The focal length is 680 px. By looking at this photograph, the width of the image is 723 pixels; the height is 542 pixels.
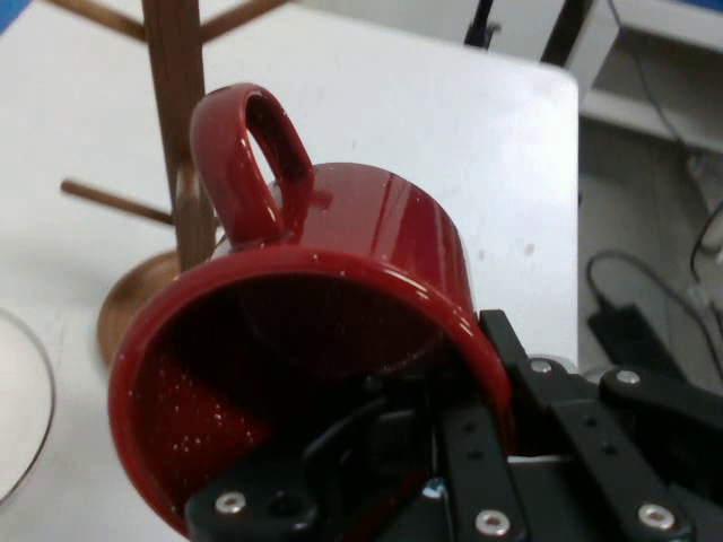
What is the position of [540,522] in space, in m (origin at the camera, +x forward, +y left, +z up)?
(0.102, -0.026, -0.037)

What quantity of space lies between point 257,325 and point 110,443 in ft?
0.979

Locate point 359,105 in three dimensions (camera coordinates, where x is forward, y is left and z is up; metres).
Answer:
(0.716, 0.002, 0.173)

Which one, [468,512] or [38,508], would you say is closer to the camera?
[468,512]

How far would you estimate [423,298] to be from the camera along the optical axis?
0.136 m

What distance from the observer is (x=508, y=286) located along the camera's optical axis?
0.602 meters

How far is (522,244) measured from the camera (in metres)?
0.635

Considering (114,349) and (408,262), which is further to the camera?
(114,349)

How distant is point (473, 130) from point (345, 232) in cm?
60.4

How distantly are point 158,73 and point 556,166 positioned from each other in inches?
19.53

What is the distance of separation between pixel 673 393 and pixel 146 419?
0.116 metres

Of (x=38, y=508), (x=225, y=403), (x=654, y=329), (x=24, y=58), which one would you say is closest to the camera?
(x=225, y=403)

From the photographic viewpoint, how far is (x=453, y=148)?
70.0cm

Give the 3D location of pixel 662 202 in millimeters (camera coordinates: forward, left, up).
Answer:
(1470, -640, 144)

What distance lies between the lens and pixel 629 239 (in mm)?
1393

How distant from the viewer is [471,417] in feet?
0.406

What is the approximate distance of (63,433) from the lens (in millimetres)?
464

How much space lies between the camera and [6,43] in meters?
0.682

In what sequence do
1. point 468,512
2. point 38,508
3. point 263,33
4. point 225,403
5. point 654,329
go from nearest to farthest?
point 468,512, point 225,403, point 38,508, point 263,33, point 654,329

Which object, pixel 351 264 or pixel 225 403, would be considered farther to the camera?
pixel 225 403

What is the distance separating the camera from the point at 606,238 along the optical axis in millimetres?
1386

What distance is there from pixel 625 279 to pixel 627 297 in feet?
0.143

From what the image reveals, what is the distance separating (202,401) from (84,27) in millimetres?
648
